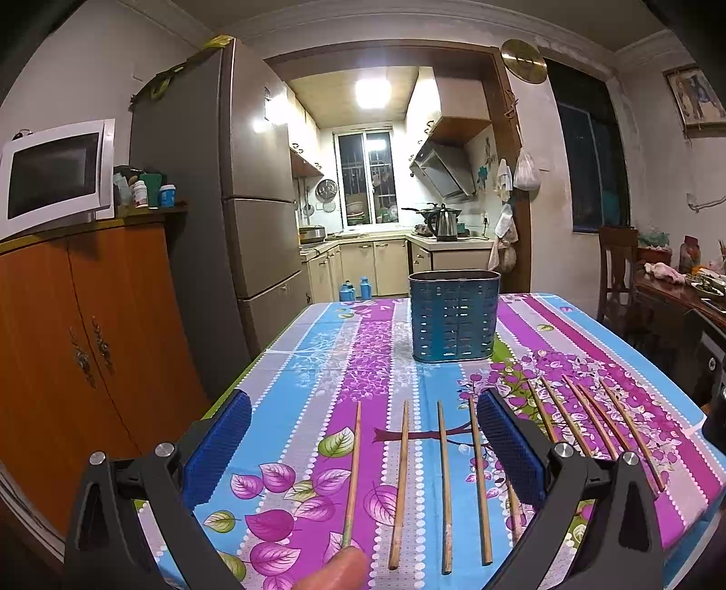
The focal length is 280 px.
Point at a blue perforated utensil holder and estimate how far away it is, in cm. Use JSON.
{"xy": [452, 304], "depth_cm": 42.6}
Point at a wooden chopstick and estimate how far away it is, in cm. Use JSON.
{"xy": [482, 496], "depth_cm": 20.1}
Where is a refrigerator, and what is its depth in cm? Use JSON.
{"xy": [240, 283], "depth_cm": 90.0}
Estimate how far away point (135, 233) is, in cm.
62.9
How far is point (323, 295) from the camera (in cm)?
224.1
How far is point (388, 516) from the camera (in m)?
0.204
